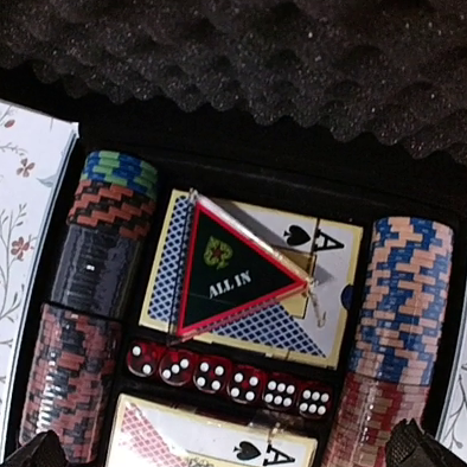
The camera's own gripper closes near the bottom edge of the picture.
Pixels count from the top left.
How far from the tips of my gripper is the red-black triangle (centimetres)? Write numbers in words.

nine centimetres

